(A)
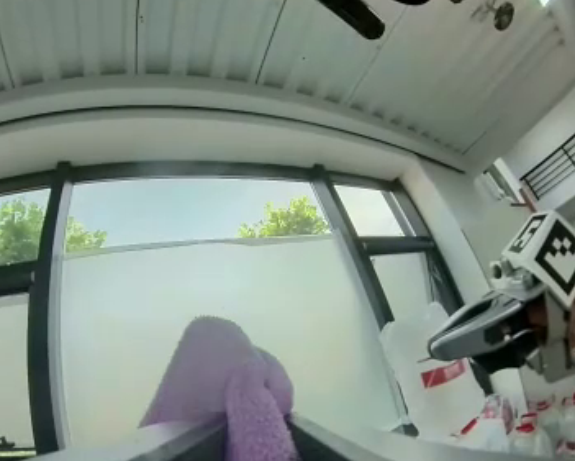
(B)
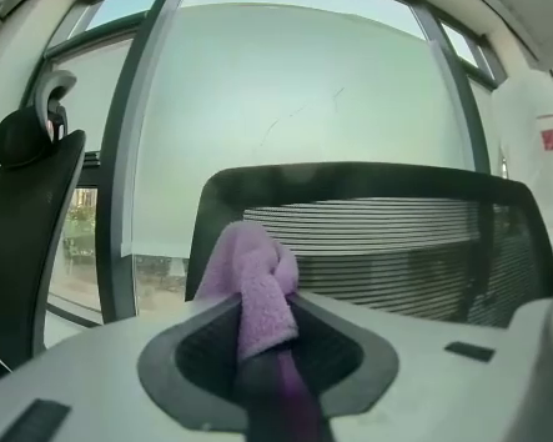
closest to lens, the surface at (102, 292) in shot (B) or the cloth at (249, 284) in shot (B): the cloth at (249, 284) in shot (B)
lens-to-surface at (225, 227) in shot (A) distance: 1.4 m
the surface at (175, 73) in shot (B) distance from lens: 0.6 m
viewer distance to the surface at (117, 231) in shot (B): 0.5 m
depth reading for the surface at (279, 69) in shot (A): 1.6 m
